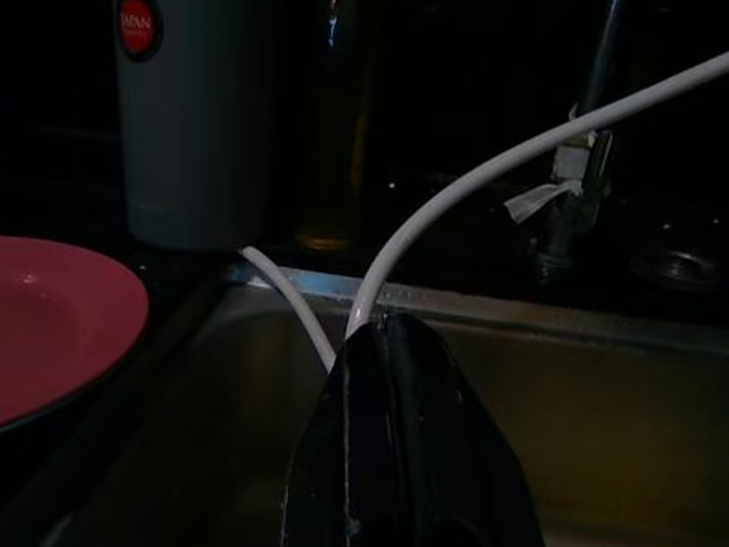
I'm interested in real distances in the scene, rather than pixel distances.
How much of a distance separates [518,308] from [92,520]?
1.059 ft

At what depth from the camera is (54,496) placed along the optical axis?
249 millimetres

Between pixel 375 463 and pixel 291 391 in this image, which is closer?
pixel 375 463

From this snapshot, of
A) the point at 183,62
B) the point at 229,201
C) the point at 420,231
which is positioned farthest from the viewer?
the point at 229,201

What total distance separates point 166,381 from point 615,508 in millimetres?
370

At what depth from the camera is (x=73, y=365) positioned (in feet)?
0.93

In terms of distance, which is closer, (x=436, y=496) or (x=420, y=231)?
(x=436, y=496)

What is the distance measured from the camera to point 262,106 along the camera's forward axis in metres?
0.44

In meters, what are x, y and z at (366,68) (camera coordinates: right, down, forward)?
(0.001, -0.152, 0.446)

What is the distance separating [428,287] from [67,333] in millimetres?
264

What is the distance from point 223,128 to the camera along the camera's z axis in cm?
42.2

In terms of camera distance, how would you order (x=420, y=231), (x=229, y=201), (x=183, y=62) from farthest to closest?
(x=229, y=201), (x=183, y=62), (x=420, y=231)

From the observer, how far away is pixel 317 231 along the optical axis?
49.6cm

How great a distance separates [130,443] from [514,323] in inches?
11.22

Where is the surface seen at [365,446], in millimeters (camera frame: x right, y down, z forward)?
(0, 20, 73)

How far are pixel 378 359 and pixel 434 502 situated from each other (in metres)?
0.03

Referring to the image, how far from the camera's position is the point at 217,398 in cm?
41.8

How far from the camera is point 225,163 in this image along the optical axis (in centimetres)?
43.4

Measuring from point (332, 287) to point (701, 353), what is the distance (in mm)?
278

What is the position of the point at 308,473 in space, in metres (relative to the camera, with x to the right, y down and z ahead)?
(-0.007, 0.024, 0.074)

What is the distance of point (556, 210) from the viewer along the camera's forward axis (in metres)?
0.48

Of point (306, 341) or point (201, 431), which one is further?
point (306, 341)

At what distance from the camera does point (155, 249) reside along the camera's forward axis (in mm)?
457
